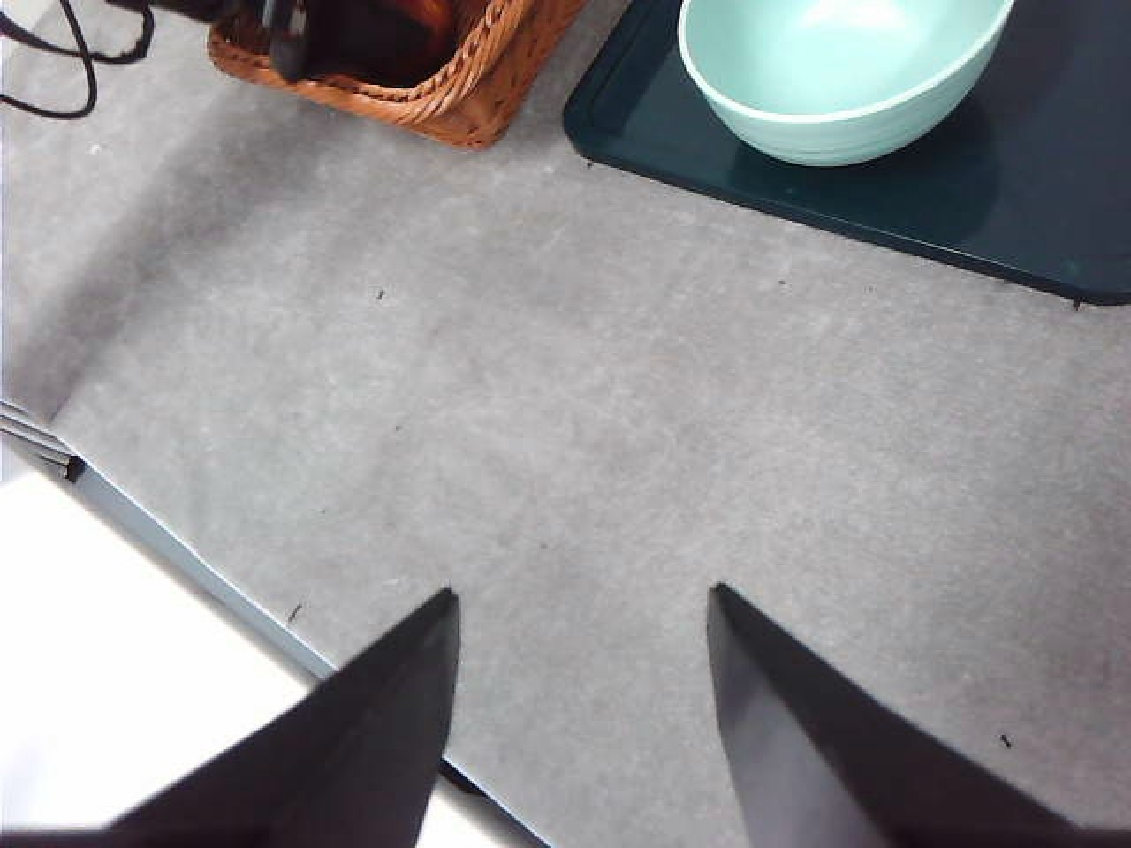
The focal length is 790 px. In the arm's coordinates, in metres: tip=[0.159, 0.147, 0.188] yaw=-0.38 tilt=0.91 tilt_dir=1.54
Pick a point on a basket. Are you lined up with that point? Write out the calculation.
Basket: pixel (465, 105)
Spot straight below the gripper: (785, 727)
Error right in the picture ~ -0.108 m
Error up in the picture ~ 0.268 m
Picture right, in the arm's axes = (cos(yaw), sin(yaw)) = (cos(-0.38), sin(-0.38)) = (0.929, -0.371)
Picture up, in the arm's axes = (-sin(yaw), cos(yaw)) = (0.371, 0.929)
Move = error right * picture right + error up * picture up = -0.108 * (0.929, -0.371) + 0.268 * (0.371, 0.929) = (-0.001, 0.289) m
Target = tip + move = (0.159, 0.147) + (-0.001, 0.289) = (0.158, 0.436) m
Length of the move = sqrt((-0.001)**2 + 0.289**2) = 0.289 m
Lined up (within 0.02 m)? 0.289 >= 0.02, so no
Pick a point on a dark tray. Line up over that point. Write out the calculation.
Dark tray: pixel (1015, 193)
Spot straight below the gripper: (785, 727)
Error right in the picture ~ 0.105 m
Error up in the picture ~ 0.184 m
Picture right, in the arm's axes = (cos(yaw), sin(yaw)) = (cos(-0.38), sin(-0.38)) = (0.929, -0.371)
Picture up, in the arm's axes = (-sin(yaw), cos(yaw)) = (0.371, 0.929)
Move = error right * picture right + error up * picture up = 0.105 * (0.929, -0.371) + 0.184 * (0.371, 0.929) = (0.166, 0.132) m
Target = tip + move = (0.159, 0.147) + (0.166, 0.132) = (0.325, 0.279) m
Length of the move = sqrt(0.166**2 + 0.132**2) = 0.212 m
Lined up to begin with (within 0.02 m)? 0.212 >= 0.02, so no
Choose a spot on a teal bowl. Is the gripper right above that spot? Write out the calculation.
Teal bowl: pixel (815, 80)
Spot straight below the gripper: (785, 727)
Error right in the picture ~ 0.043 m
Error up in the picture ~ 0.264 m
Picture right, in the arm's axes = (cos(yaw), sin(yaw)) = (cos(-0.38), sin(-0.38)) = (0.929, -0.371)
Picture up, in the arm's axes = (-sin(yaw), cos(yaw)) = (0.371, 0.929)
Move = error right * picture right + error up * picture up = 0.043 * (0.929, -0.371) + 0.264 * (0.371, 0.929) = (0.138, 0.229) m
Target = tip + move = (0.159, 0.147) + (0.138, 0.229) = (0.297, 0.376) m
Length of the move = sqrt(0.138**2 + 0.229**2) = 0.267 m
Lined up (within 0.02 m)? 0.267 >= 0.02, so no
